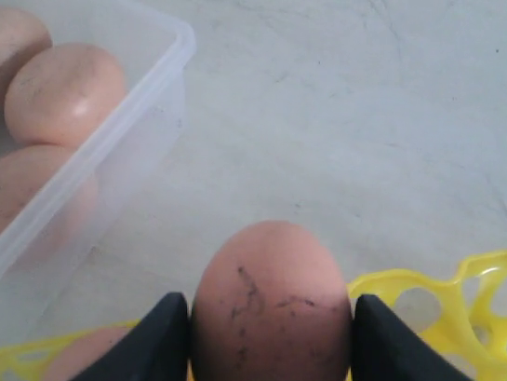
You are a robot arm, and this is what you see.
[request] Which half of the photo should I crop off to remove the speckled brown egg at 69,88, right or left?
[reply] left
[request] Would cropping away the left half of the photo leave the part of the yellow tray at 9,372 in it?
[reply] no
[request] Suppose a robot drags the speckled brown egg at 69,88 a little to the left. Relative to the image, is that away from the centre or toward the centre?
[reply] away from the centre
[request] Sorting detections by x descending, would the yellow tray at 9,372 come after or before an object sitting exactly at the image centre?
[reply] after
